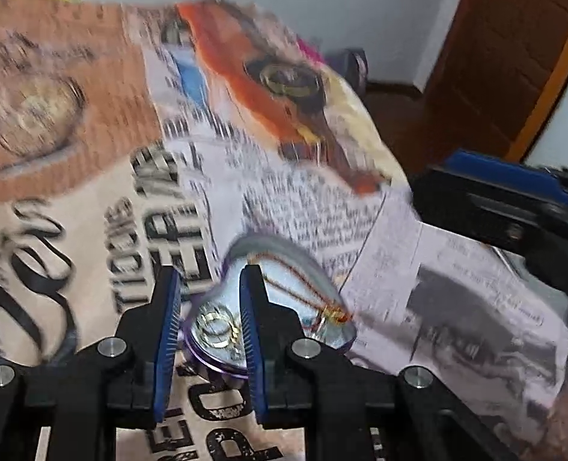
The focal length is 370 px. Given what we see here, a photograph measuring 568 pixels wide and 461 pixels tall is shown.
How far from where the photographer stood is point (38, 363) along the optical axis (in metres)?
0.173

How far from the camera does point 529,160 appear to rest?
1029mm

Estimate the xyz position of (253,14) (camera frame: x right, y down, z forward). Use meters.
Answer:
(-0.048, -0.436, 0.660)

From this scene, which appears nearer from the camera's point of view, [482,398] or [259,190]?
[482,398]

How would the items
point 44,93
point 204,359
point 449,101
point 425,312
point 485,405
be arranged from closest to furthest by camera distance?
point 204,359 → point 485,405 → point 425,312 → point 44,93 → point 449,101

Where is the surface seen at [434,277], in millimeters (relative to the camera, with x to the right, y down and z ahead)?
(132, 43, 301)

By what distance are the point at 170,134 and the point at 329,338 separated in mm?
292

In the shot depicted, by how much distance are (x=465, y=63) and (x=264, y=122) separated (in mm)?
1753

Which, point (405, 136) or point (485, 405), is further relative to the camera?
point (405, 136)

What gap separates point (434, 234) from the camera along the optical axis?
0.339 metres

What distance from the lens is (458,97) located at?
6.015ft

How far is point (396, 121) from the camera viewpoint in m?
1.875

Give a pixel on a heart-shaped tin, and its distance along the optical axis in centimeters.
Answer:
[271,246], 24.8 centimeters

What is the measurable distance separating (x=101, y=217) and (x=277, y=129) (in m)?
0.359

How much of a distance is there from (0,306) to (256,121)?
442 mm

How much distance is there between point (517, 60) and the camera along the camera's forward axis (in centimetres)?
144.4

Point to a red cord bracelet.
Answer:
(307, 285)

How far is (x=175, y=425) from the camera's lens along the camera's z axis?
0.171 metres

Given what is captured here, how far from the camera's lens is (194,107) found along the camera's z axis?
1.501ft
